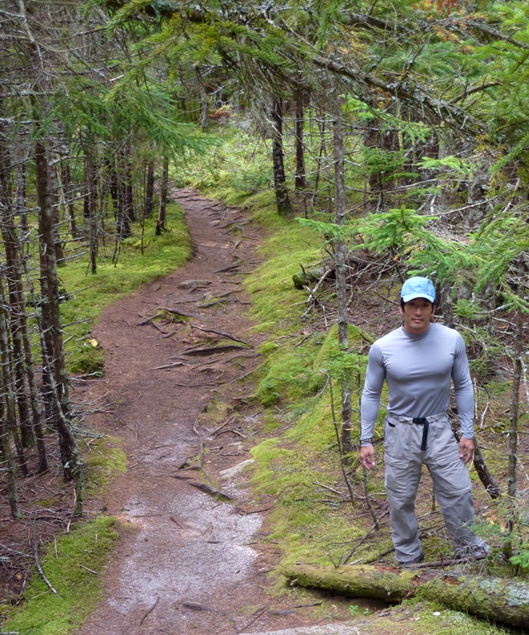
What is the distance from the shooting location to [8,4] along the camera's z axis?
6375 mm

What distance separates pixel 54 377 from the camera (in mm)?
9227

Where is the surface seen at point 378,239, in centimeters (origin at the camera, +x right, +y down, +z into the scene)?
(84, -57, 436)

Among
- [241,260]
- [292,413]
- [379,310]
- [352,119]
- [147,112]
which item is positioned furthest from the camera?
[241,260]

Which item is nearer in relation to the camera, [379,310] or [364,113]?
[364,113]

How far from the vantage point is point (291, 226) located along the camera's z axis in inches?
846

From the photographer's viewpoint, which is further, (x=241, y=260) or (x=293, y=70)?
(x=241, y=260)

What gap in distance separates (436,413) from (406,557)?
4.23ft

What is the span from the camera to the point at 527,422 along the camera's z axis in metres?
7.58

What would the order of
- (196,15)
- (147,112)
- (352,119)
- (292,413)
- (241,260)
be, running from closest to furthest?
1. (196,15)
2. (147,112)
3. (352,119)
4. (292,413)
5. (241,260)

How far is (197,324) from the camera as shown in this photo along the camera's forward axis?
50.0ft

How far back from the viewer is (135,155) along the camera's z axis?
1057cm

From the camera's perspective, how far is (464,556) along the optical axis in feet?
14.8

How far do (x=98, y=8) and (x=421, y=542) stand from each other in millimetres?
5266

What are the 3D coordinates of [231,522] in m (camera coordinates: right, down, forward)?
(-0.43, 2.60, 7.58)

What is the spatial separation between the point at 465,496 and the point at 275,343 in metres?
8.61

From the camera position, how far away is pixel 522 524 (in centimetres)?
398

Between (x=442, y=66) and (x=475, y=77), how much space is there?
0.45 metres

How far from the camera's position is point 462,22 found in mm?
5465

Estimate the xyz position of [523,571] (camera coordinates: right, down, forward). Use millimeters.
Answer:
(1844, 1809, 4246)

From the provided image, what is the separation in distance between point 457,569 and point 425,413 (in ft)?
3.79

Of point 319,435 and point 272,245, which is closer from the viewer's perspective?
point 319,435

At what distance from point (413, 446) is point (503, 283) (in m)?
1.41
